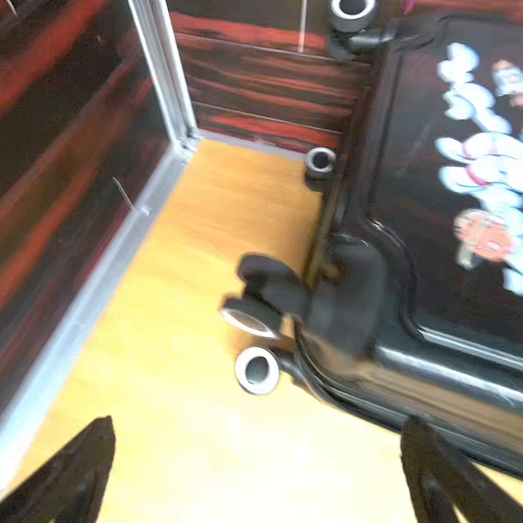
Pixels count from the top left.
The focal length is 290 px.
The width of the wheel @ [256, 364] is 5.7cm.
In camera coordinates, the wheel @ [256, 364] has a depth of 37.1cm.
